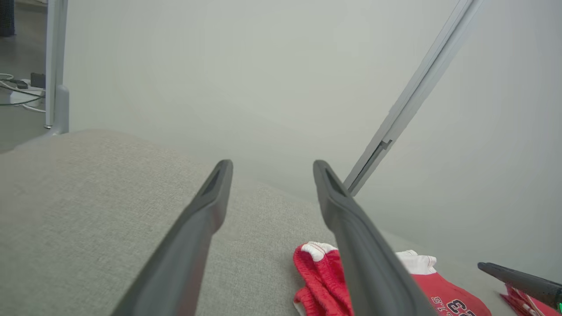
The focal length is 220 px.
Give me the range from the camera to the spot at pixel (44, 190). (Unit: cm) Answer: 22.9 centimetres
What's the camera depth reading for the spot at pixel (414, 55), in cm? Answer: 56.4 centimetres
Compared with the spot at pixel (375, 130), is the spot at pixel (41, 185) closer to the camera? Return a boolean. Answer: True
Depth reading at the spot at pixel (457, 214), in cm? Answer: 72.5 centimetres
